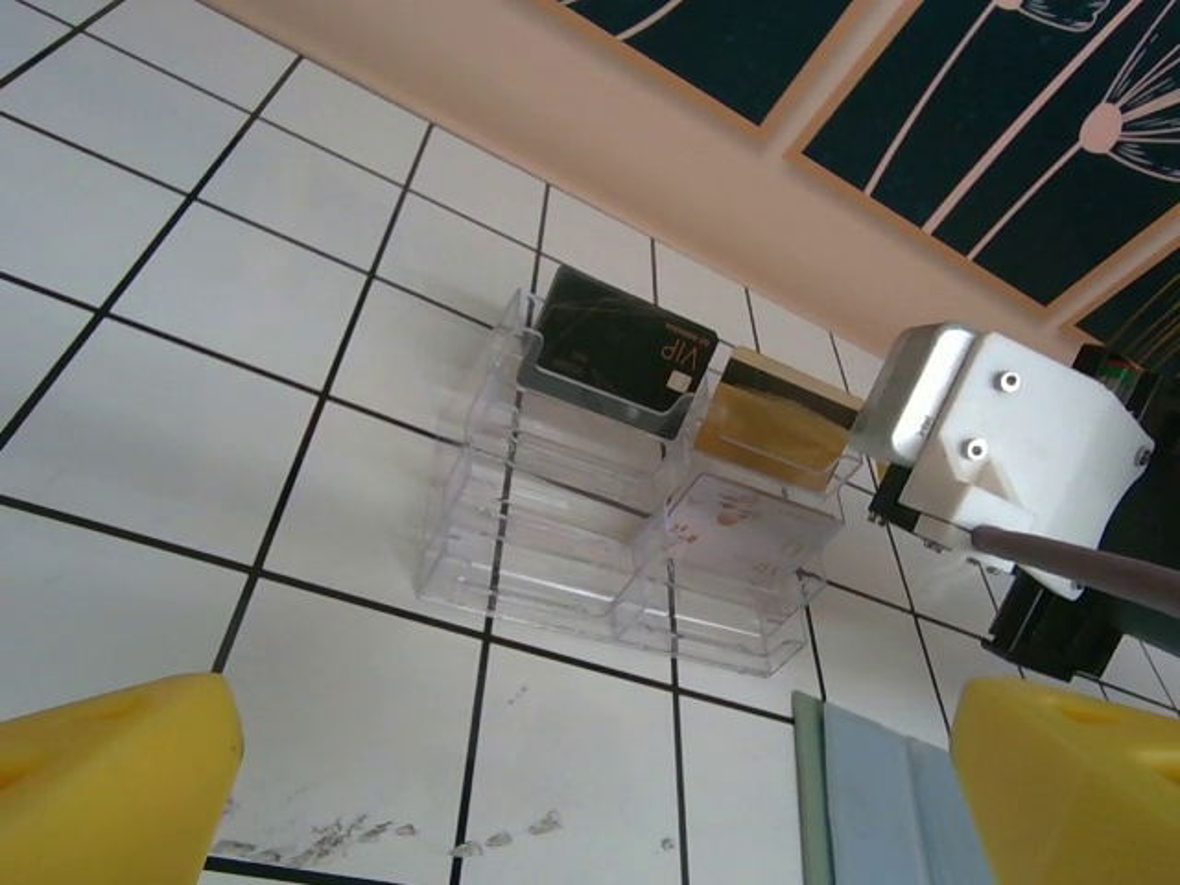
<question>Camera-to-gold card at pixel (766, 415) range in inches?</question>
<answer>14.0 inches</answer>
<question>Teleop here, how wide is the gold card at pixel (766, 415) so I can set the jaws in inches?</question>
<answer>2.1 inches</answer>
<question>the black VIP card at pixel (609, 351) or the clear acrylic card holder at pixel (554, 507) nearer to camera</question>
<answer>the black VIP card</answer>
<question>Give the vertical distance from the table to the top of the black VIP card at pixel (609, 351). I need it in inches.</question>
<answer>4.4 inches</answer>
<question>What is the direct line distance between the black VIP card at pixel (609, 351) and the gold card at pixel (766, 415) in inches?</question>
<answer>3.5 inches</answer>
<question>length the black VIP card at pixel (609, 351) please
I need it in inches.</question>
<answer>3.1 inches</answer>
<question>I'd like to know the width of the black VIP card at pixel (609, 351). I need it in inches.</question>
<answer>2.0 inches</answer>
